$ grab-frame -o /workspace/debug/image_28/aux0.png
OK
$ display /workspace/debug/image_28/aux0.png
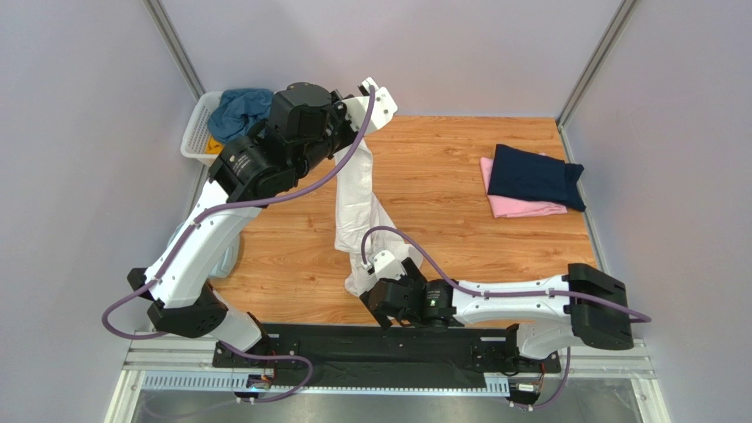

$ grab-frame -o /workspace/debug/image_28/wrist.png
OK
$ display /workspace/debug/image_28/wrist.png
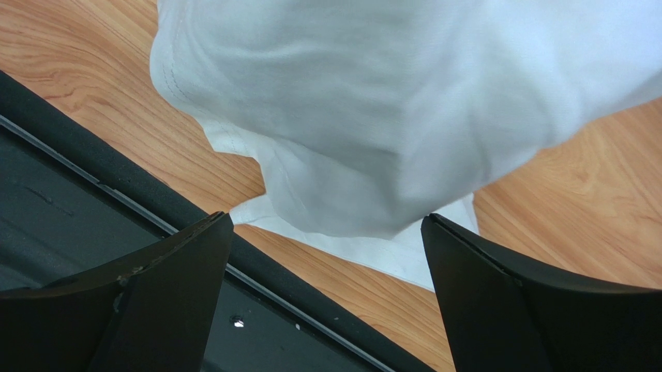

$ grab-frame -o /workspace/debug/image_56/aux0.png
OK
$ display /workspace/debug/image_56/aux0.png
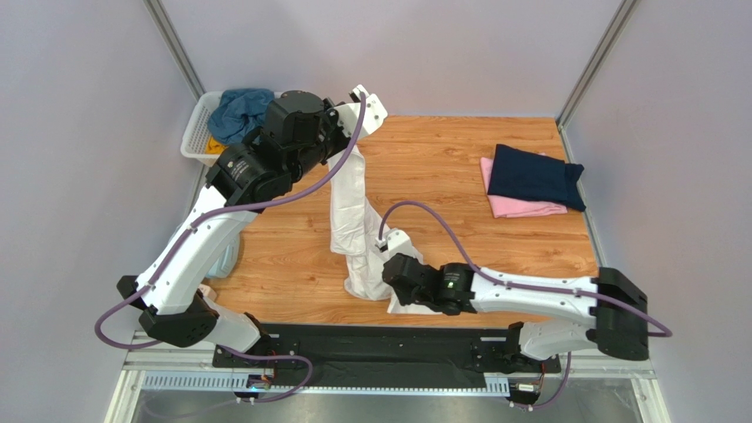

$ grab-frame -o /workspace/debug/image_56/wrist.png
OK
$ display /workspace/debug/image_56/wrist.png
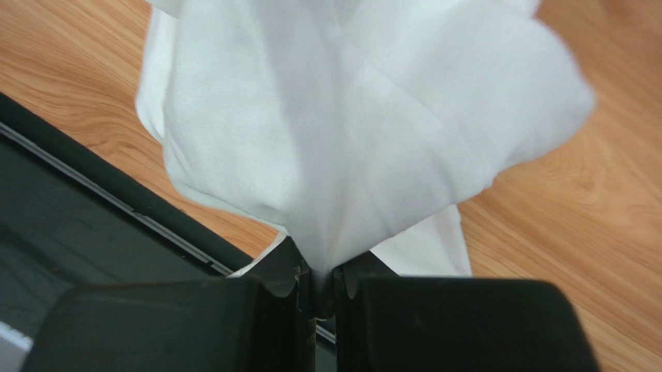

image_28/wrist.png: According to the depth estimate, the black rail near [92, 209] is 7.5 in from the camera.
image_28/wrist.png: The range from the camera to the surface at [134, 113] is 7.4 in.
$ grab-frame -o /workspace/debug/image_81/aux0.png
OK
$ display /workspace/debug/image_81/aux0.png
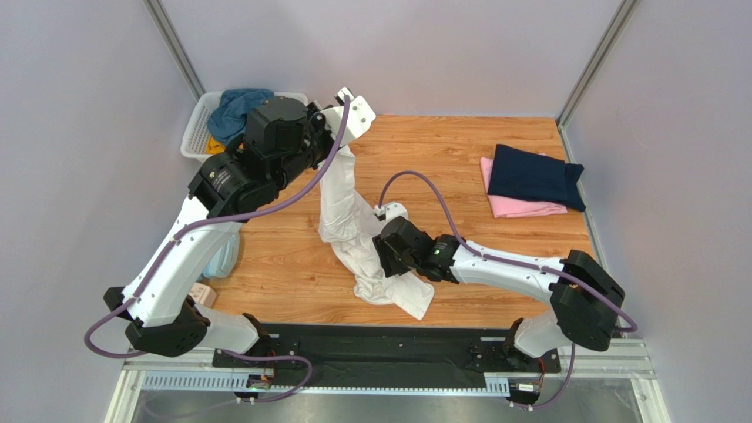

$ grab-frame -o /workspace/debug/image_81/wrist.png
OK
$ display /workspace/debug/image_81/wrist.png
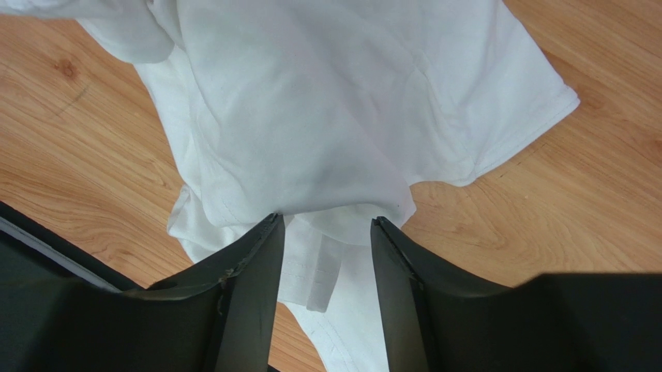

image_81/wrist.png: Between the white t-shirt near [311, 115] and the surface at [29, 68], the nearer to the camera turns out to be the white t-shirt near [311, 115].
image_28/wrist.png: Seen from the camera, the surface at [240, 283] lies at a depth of 8.3 in.
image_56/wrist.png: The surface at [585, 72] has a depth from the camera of 8.1 in.
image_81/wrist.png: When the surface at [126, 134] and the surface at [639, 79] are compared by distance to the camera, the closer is the surface at [639, 79].
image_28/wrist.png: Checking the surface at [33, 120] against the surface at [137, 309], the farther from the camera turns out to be the surface at [33, 120].
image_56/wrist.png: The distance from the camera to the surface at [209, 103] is 5.6 in.
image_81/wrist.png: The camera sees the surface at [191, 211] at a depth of 8.3 in.
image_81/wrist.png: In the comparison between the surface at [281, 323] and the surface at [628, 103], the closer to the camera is the surface at [628, 103].
